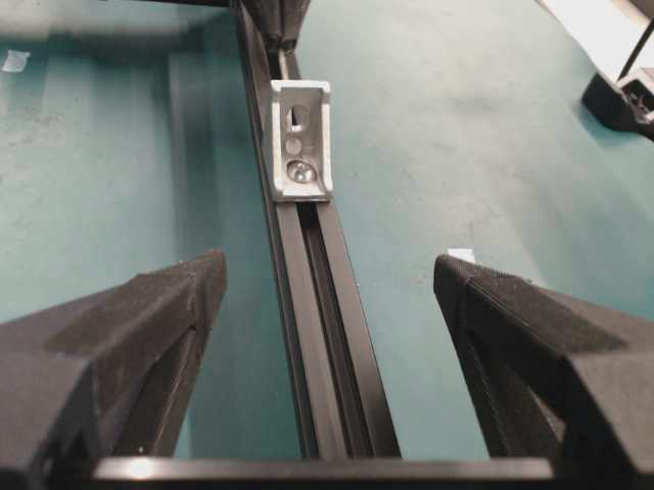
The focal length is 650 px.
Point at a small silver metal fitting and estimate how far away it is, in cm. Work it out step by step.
Position in the image: (296, 137)
Endpoints: (295, 81), (299, 200)
Size in the image = √((299 − 295)² + (200 − 81)²) = 119 px
Real size ≈ 3.7 cm
Depth = focal length × real size / size in the image = 650 × 3.7 / 119 = 20.2 cm
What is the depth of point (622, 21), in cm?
44.7
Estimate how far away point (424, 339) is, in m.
0.23
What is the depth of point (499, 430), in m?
0.12
